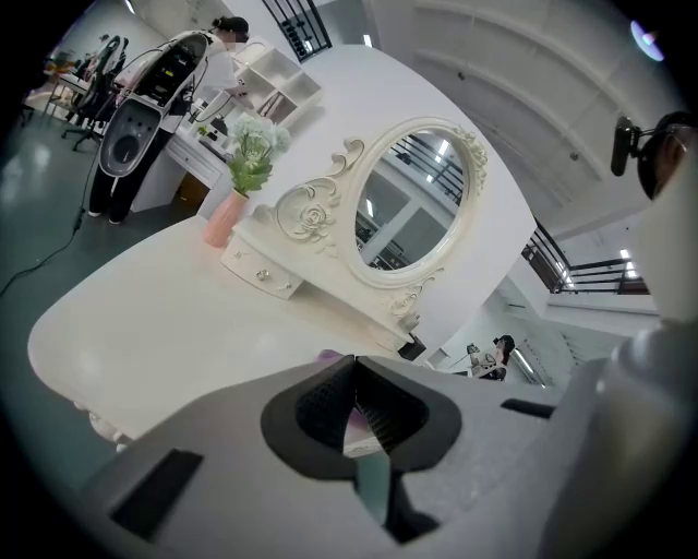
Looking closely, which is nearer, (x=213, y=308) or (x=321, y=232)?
(x=213, y=308)

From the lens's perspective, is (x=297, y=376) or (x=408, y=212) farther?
(x=408, y=212)

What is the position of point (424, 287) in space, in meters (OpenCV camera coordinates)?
(0.332, 0.051, 0.707)

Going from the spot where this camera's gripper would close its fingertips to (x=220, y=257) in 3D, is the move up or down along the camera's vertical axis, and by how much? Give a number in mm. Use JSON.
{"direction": "up", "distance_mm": 94}

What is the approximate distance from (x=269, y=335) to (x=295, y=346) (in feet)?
0.171

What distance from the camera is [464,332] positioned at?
9.957 ft

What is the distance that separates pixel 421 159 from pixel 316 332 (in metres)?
4.070

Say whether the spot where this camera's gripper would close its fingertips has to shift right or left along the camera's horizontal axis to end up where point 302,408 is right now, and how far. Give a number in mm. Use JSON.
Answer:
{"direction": "left", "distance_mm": 28}

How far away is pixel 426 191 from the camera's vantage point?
288.5cm

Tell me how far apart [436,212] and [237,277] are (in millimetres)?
3503

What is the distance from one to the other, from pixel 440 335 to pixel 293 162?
5.989 ft

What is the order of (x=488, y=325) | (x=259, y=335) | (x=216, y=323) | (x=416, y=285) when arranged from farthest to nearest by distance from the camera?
(x=488, y=325), (x=416, y=285), (x=259, y=335), (x=216, y=323)

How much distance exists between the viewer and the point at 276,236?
39.0 cm

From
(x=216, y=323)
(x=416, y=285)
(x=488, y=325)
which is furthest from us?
(x=488, y=325)

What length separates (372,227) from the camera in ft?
10.702

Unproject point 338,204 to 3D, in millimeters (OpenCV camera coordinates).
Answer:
(-34, -191, 415)

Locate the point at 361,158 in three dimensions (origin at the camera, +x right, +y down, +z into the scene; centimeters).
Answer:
(2.6, -29.8, 36.5)

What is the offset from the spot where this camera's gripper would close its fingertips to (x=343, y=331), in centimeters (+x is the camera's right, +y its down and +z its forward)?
(-3.3, 11.2, 37.1)

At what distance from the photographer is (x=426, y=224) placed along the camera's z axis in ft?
10.029

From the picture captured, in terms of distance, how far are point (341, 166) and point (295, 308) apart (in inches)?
14.58

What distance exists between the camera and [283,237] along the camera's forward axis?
401 mm

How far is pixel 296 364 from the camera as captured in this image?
9.81 inches

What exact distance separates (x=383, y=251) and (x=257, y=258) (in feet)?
10.350

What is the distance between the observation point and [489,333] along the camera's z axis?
114.96 inches

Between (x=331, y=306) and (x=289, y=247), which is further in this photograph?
(x=331, y=306)

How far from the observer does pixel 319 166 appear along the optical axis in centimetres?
128.4

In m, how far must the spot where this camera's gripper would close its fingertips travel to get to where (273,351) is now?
0.193
